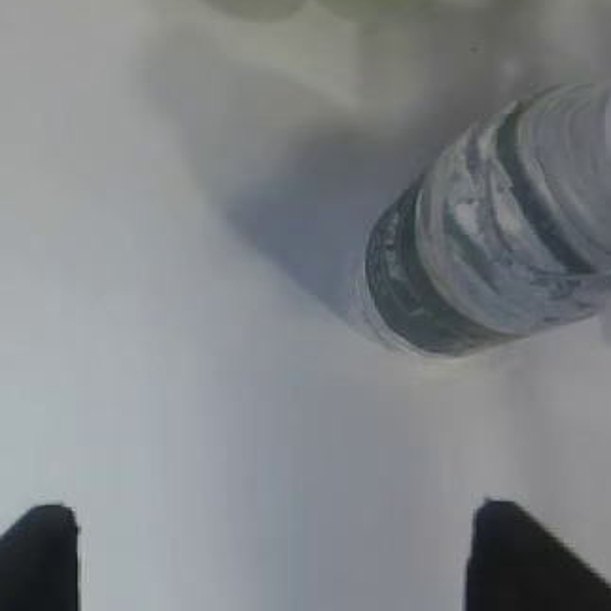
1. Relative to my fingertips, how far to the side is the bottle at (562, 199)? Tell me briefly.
Something like 65 millimetres right.
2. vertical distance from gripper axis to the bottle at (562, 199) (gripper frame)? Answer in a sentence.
Nudge it 24 millimetres up.
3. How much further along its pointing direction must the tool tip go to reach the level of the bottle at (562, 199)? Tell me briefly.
103 millimetres in the pointing direction.
